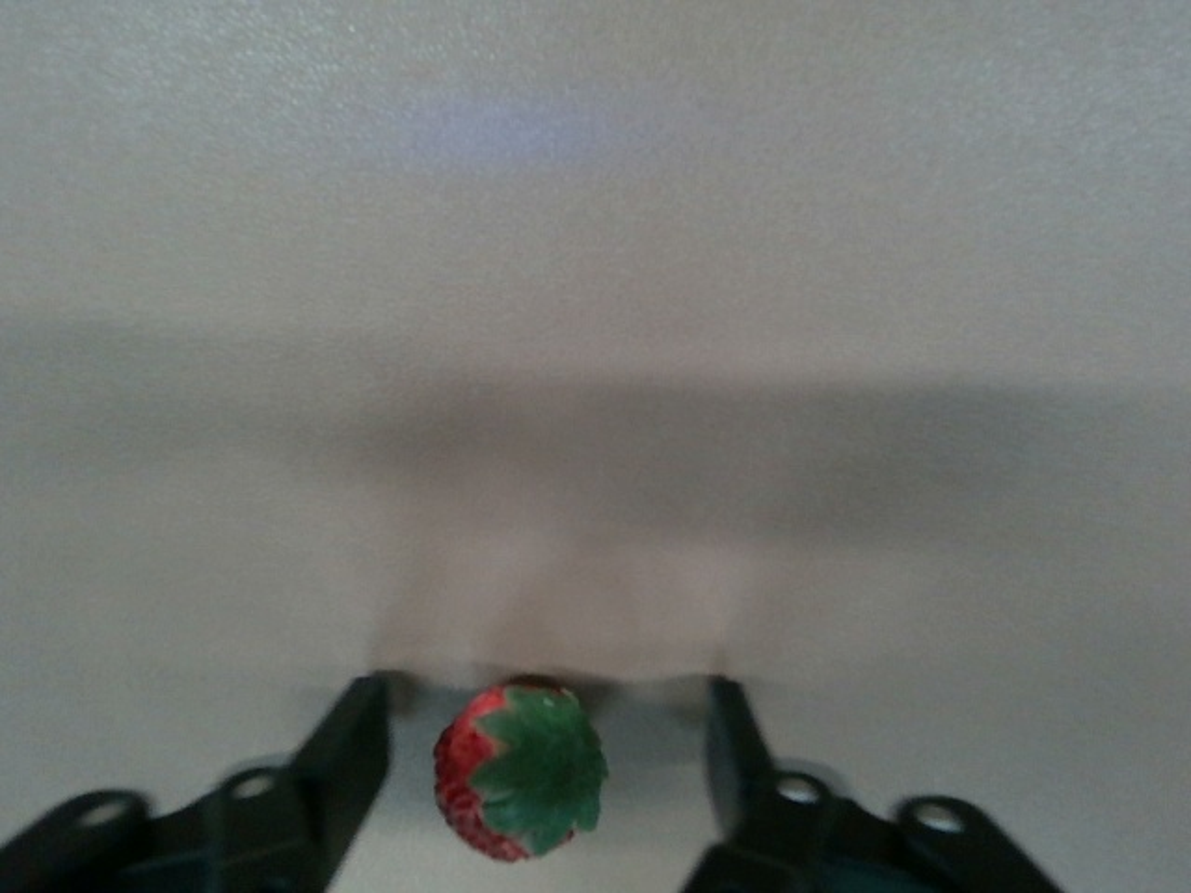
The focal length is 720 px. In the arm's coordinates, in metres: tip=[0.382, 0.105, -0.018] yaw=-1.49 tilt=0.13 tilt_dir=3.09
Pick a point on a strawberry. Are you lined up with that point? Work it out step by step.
Strawberry: pixel (523, 767)
Going straight down, the gripper lands at: (552, 711)
Gap right in the picture ~ -0.003 m
Gap up in the picture ~ 0.009 m (measured in the arm's xy plane; from this camera angle, the point appears below the landing spot)
Picture right, in the arm's axes = (cos(yaw), sin(yaw)) = (cos(-1.49), sin(-1.49)) = (0.081, -0.997)
Picture up, in the arm's axes = (-sin(yaw), cos(yaw)) = (0.997, 0.081)
Move = gap right * picture right + gap up * picture up = -0.003 * (0.081, -0.997) + 0.009 * (0.997, 0.081) = (0.009, 0.004) m
Goal = tip + move = (0.382, 0.105) + (0.009, 0.004) = (0.391, 0.109) m
Length of the move = sqrt(0.009**2 + 0.004**2) = 0.010 m
Lined up (within 0.02 m)? 0.010 < 0.02, so yes
